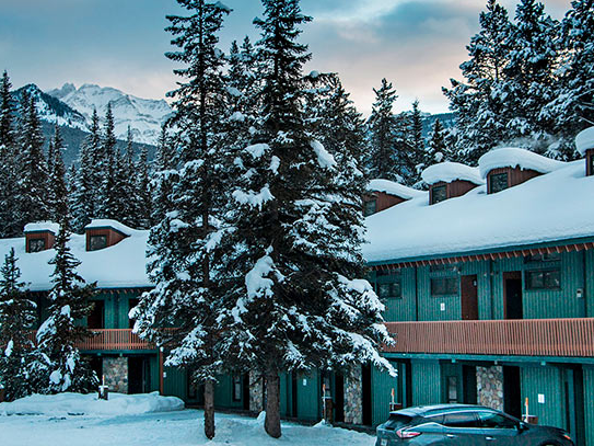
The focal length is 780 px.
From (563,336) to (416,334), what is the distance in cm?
642

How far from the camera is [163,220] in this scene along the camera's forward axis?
88.4 feet

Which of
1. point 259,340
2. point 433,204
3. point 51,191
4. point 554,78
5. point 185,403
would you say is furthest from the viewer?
point 51,191

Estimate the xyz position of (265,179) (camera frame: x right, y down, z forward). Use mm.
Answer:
(-1042, -1437, 25724)

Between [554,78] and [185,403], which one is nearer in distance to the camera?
[185,403]

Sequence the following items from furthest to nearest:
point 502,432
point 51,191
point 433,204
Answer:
point 51,191
point 433,204
point 502,432

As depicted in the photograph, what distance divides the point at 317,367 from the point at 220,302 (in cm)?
392

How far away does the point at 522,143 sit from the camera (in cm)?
4763

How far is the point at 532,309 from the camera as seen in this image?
87.0 ft

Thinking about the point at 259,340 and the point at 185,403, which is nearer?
the point at 259,340

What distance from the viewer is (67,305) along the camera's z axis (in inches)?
1575

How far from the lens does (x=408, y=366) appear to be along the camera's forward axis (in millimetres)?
30698

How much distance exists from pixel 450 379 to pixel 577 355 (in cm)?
712

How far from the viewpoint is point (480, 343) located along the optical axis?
26297mm

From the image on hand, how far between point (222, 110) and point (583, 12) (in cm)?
2750

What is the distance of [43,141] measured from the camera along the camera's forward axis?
227 ft

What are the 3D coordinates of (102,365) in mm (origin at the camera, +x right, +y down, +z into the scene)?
(-10803, 7887, 43539)

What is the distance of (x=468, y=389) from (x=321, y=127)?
1116 cm

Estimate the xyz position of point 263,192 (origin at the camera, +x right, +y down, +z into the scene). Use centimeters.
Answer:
(-107, -97, 2476)

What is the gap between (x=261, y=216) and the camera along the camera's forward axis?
2612 centimetres

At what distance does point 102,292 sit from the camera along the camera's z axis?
4232 centimetres

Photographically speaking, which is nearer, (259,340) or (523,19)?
(259,340)

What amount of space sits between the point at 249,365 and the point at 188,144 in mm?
7887
